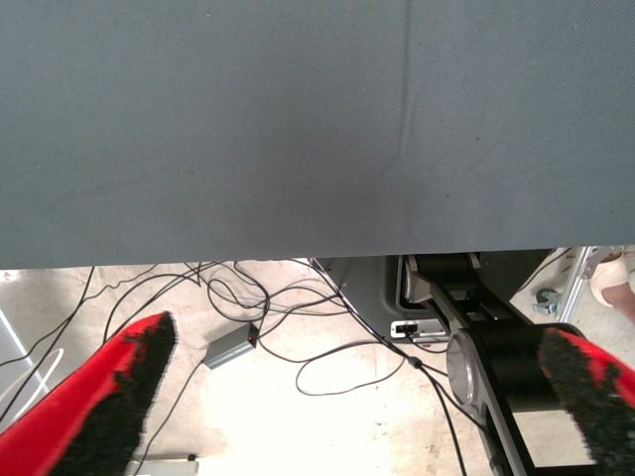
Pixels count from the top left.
Q1. Which object, the small grey box near 230,348 or pixel 200,71, has more distance to the camera?
A1. the small grey box near 230,348

Q2. Pixel 259,422 — depth?
A2. 170.7 cm

Q3. How far is pixel 367,394 beyond pixel 521,199 as seen from the camera?
A3. 137.9 cm

Q4. I'd like the distance from the camera to pixel 346,237.
A4. 25.3 cm

Q5. In three-dimensional space, how far apart are the small grey box near 230,348 and pixel 282,151?
A5. 128.3 cm

Q6. In the actual world, pixel 367,394 is how far from pixel 259,422?
A6. 50.5 cm

Q7. I need to know: is pixel 440,97 over 16 cm from the camera?
A7. yes

Q8. Estimate the camera's range to pixel 282,151.
A8. 22.4 cm

